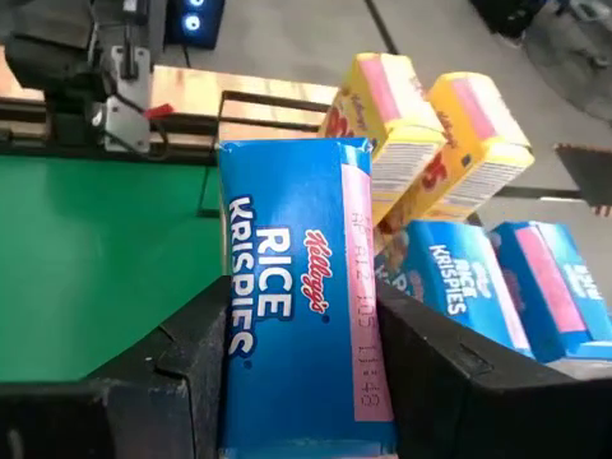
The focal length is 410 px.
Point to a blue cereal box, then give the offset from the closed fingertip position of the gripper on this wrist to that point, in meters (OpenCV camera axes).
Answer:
(296, 244), offset (-0.002, -0.015, -0.021)

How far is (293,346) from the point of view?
82 mm

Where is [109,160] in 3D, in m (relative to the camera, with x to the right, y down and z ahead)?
(-0.233, -0.082, 0.470)

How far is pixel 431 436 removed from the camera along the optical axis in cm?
7.3

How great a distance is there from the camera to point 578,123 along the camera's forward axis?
8.384 ft

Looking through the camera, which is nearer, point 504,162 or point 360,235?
point 360,235

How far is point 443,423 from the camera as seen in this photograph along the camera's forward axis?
6.9 centimetres

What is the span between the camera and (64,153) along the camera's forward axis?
1.467 ft

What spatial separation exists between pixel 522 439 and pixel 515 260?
7.20 inches

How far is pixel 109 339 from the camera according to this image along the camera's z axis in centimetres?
37.2

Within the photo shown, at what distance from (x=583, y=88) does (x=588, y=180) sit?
34.05 inches

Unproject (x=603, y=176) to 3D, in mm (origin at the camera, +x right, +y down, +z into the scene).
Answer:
(1556, -279, 2323)

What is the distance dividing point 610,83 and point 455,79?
312.8cm

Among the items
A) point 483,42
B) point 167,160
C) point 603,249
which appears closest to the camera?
point 167,160

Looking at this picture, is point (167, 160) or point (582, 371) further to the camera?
point (167, 160)

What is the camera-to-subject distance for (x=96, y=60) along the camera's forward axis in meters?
0.366

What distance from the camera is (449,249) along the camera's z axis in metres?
0.197

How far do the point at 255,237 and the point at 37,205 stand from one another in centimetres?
42.4
